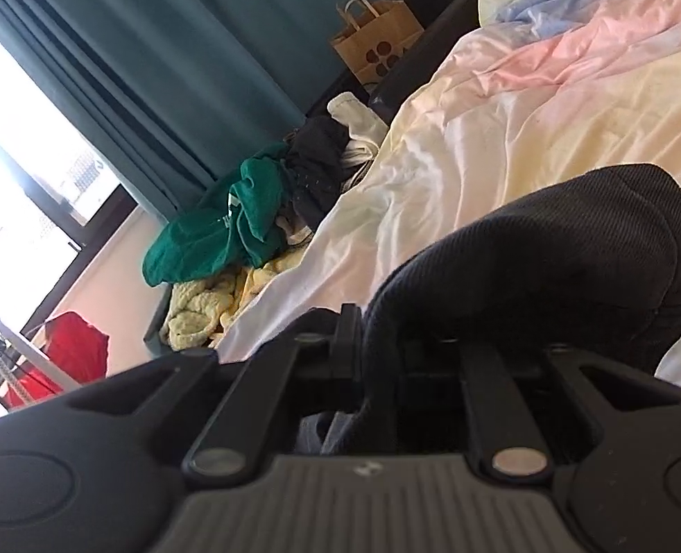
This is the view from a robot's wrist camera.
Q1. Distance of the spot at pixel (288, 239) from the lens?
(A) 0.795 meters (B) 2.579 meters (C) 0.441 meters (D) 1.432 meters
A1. D

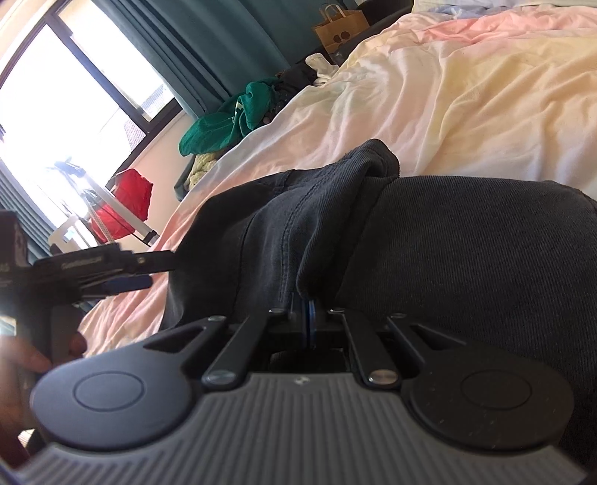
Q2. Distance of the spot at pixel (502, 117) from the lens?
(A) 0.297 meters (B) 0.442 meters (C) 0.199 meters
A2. C

